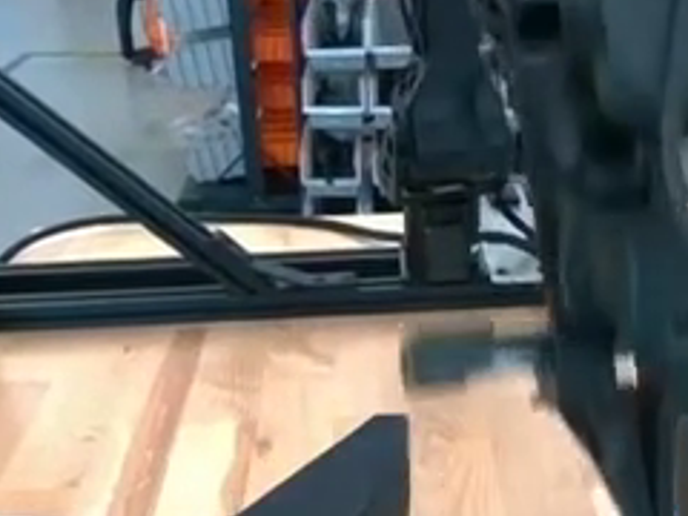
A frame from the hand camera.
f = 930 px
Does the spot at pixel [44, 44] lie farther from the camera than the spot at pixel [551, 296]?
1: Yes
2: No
1
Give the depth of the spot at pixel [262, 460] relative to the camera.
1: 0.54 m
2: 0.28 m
1
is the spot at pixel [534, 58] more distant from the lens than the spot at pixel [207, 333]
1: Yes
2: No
2
